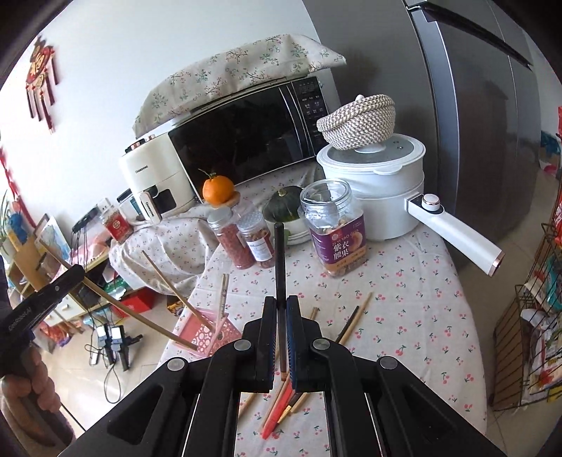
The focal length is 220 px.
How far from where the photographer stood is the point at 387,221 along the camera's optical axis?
1.268 feet

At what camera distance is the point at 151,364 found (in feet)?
2.36

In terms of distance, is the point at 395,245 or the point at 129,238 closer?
the point at 395,245

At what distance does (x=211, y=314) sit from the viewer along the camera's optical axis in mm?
313

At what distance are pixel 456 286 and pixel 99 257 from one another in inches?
47.84

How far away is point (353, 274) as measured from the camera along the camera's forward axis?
40.2cm

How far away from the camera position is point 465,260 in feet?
1.89

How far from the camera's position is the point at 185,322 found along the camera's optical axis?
12.01 inches

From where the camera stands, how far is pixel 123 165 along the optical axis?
55.4 centimetres

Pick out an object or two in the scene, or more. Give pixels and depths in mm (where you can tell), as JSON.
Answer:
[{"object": "basket", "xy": [207, 334]}, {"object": "dark chopstick", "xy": [280, 260], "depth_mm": 137}, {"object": "nut jar", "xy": [334, 229], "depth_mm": 341}, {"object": "white electric pot", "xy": [379, 190], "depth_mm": 346}, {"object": "cherry-print tablecloth", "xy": [404, 299], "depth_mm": 322}]

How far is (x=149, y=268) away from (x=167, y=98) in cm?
60.2

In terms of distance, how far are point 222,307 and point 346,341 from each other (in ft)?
0.64

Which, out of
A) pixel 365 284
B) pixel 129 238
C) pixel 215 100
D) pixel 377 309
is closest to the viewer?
pixel 377 309

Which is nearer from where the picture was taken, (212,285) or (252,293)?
(252,293)

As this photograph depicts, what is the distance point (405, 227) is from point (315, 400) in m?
0.36

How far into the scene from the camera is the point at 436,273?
12.86 inches

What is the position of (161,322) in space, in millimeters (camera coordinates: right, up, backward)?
(-593, -368, -892)

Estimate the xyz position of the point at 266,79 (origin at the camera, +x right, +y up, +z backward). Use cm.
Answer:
(-4.1, 43.1, -43.2)
